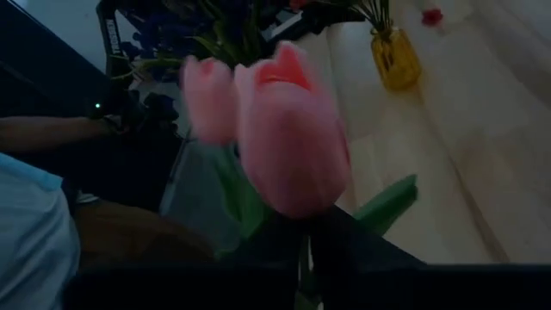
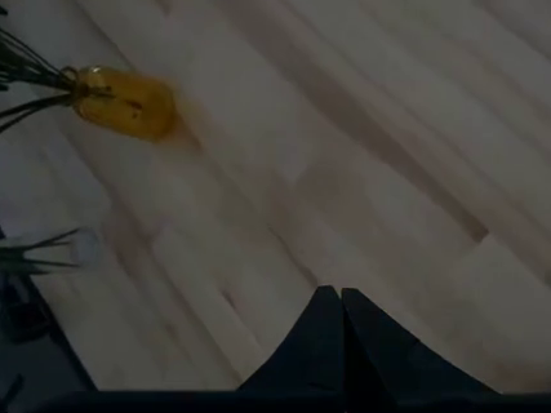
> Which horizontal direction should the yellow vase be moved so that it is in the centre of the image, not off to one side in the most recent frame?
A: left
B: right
B
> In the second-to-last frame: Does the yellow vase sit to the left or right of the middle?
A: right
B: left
A
